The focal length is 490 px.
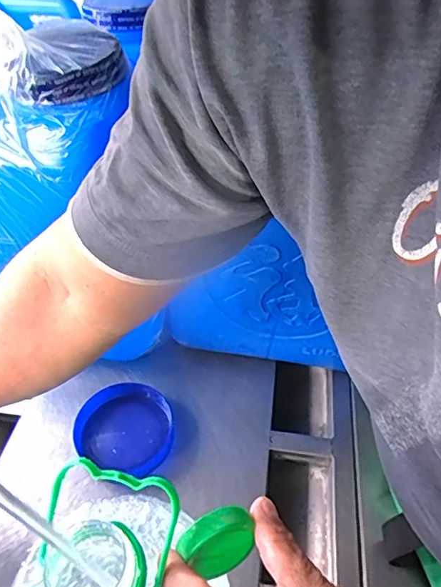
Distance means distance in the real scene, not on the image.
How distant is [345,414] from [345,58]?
0.58 meters

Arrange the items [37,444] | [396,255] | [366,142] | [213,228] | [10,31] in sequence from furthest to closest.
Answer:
[37,444] > [10,31] > [213,228] > [396,255] > [366,142]

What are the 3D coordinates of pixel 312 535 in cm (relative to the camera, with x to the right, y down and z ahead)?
(10.9, 28.7, 61.2)

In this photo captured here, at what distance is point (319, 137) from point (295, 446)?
20.57 inches

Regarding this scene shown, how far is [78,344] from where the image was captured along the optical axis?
363 mm

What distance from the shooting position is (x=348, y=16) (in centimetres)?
17.7

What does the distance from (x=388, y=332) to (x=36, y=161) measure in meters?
0.37

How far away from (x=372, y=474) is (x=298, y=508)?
0.332ft

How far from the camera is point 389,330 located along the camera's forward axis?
0.925ft

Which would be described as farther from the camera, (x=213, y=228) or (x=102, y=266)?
(x=102, y=266)

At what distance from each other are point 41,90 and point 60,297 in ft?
0.72

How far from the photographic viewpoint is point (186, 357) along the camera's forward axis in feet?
2.41

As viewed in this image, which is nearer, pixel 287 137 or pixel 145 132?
pixel 287 137

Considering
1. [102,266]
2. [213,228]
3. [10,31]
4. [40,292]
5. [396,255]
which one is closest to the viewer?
[396,255]

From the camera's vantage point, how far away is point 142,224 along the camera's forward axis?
27.5 centimetres

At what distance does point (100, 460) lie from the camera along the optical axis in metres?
0.63

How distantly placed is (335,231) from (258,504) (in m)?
0.18

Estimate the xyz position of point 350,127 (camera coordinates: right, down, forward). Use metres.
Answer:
(0.054, -0.069, 0.203)

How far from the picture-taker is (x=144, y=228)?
10.89 inches

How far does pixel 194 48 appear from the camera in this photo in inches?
7.96

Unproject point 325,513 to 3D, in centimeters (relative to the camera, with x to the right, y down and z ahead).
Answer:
(12.6, 26.7, 62.5)

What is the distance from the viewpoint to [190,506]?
1.930 ft

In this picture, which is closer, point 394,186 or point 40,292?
point 394,186
